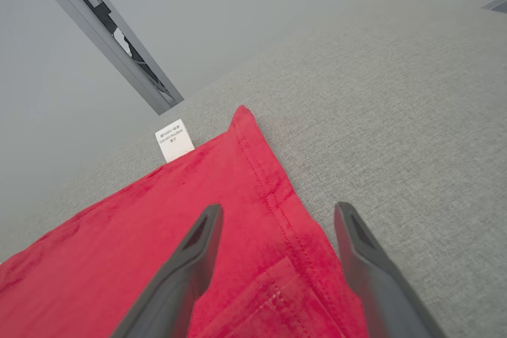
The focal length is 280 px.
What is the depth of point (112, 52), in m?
0.545
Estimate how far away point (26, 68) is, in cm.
51.3
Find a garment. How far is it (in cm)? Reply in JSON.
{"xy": [151, 233], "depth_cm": 18.3}
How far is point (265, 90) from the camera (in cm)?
25.9
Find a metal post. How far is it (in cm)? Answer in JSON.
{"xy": [106, 35], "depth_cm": 52.7}
